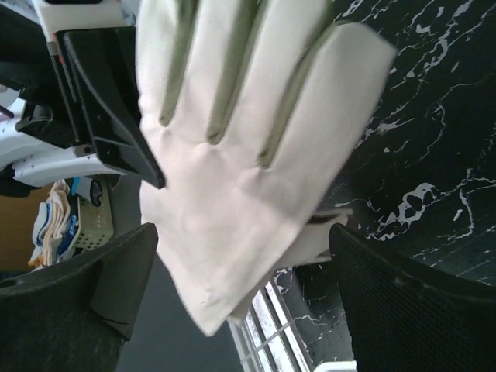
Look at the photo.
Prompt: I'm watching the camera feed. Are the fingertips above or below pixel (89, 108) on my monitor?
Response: Below.

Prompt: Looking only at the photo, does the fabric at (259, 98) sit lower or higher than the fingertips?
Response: Higher.

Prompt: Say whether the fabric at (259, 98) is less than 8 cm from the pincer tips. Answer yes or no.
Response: Yes.

